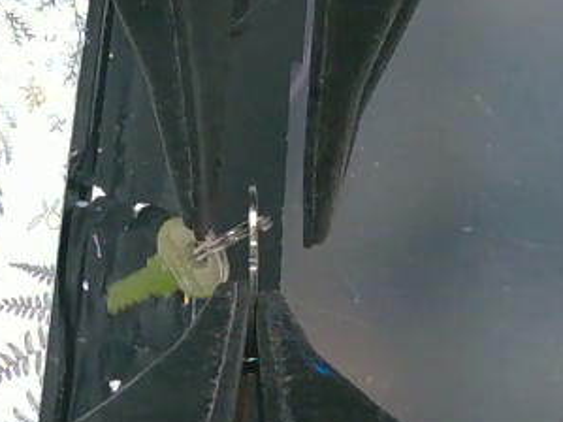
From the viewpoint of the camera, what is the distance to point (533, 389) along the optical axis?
547mm

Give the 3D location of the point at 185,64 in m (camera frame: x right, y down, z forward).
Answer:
(-0.017, -0.025, 0.127)

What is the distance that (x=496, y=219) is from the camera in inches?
21.82

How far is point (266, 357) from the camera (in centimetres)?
10.3

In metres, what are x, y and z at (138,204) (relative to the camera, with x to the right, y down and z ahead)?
(-0.077, -0.003, 0.393)

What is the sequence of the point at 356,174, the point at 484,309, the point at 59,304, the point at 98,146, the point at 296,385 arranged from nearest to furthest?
the point at 296,385 → the point at 59,304 → the point at 98,146 → the point at 356,174 → the point at 484,309

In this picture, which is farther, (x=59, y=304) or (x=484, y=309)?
(x=484, y=309)

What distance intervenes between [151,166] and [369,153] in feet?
0.520

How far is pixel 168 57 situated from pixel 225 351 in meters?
0.052

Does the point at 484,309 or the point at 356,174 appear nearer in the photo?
the point at 356,174

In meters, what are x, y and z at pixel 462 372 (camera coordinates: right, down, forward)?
(0.123, 0.110, 0.508)

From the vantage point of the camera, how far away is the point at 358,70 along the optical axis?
0.121m

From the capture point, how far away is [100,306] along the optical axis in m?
0.372

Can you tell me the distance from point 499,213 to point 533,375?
12.2 cm

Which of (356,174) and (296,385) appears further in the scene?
(356,174)

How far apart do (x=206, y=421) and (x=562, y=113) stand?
604 millimetres

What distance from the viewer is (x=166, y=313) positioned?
39.1cm

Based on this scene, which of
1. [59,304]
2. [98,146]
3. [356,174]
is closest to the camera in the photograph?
[59,304]

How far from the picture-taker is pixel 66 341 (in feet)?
1.178

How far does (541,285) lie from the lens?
1.877 feet

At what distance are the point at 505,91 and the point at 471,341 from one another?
203 millimetres

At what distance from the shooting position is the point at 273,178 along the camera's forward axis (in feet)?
1.450

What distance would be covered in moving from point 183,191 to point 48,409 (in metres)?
0.243
